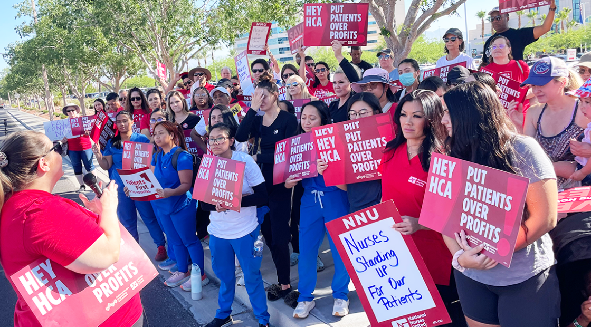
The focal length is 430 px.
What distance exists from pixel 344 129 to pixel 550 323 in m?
1.93

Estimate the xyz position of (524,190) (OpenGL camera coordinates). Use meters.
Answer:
(1.02, -0.12, -1.90)

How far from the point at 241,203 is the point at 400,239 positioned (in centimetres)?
156

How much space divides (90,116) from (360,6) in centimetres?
543

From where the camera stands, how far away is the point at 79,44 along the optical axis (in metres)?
20.2

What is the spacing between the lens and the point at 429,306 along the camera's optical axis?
263 cm

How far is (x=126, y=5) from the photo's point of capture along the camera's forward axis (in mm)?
15984

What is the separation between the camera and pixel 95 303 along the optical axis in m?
2.33

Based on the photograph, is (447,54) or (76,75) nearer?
(447,54)

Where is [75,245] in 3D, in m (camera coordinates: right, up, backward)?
(-1.09, -0.41, -2.12)

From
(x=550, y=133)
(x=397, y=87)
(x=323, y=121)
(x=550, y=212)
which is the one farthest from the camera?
(x=397, y=87)

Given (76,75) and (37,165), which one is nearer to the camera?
(37,165)

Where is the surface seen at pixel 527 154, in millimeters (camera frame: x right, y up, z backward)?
(1110, 42, -2035)

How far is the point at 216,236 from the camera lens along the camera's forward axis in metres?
3.77

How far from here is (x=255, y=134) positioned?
458 cm

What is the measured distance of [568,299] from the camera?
2379 mm

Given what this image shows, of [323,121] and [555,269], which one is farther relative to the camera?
[323,121]

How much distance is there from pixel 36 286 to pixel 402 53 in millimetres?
8414

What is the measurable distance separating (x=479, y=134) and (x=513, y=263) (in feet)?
2.19

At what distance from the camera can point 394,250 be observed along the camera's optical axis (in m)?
2.72

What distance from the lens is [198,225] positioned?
509cm

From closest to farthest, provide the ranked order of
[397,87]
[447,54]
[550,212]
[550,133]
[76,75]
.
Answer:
[550,212], [550,133], [397,87], [447,54], [76,75]

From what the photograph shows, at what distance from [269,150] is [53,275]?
103 inches
